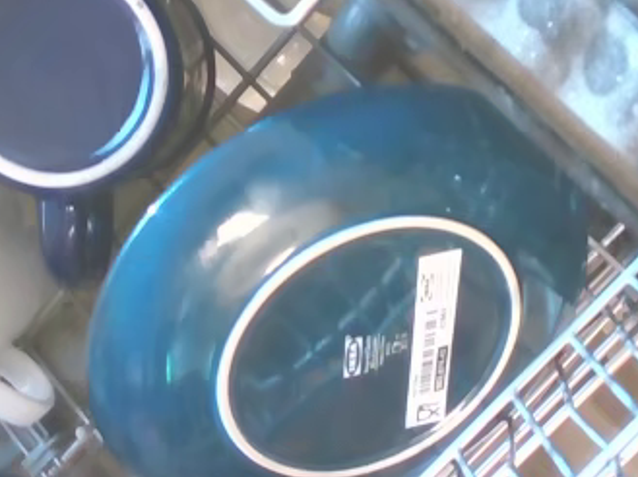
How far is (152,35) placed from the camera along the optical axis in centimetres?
42.3

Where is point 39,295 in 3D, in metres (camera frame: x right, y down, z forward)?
(-0.119, 0.024, 0.496)

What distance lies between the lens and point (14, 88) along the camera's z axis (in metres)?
0.431

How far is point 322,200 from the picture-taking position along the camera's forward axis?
0.374 meters

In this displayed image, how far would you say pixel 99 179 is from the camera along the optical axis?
0.432 m

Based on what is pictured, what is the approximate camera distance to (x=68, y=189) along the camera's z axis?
0.434 metres

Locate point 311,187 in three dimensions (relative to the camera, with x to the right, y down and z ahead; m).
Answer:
(-0.003, -0.017, 0.375)

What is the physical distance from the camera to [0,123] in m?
0.431

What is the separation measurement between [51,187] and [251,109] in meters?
0.102

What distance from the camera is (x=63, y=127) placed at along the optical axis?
0.430 m

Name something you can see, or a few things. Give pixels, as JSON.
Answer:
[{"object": "bowl", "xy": [326, 293]}]

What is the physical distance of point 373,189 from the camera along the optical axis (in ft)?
1.233
